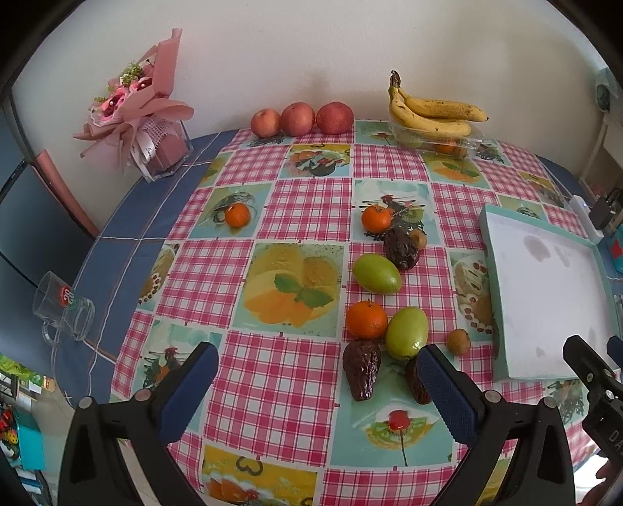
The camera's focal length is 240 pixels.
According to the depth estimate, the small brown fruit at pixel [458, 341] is 191mm from the camera.
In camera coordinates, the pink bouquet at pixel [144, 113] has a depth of 282mm.
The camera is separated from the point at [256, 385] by 213mm.
